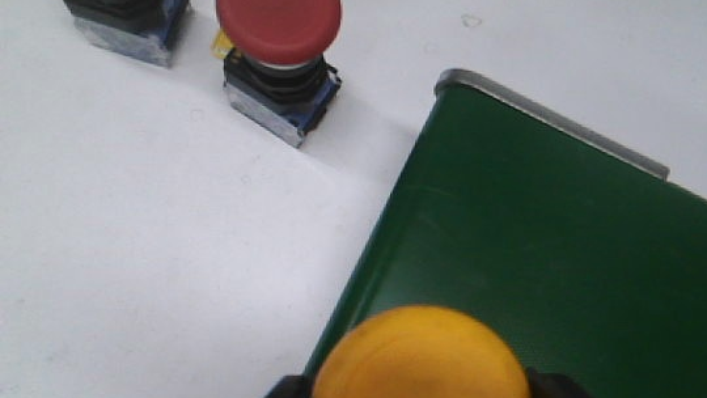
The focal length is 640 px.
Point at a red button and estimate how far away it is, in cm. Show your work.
Location: (280, 25)
Opposite edges: (221, 25), (338, 25)
Size in pixels = 338 - 221 = 117 px
Real size ~ 3.5 cm
Depth = focal length * real size / size in pixels = 640 * 3.5 / 117 = 19.1 cm
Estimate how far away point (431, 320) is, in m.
0.115
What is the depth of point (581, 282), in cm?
20.3
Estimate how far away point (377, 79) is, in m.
0.280
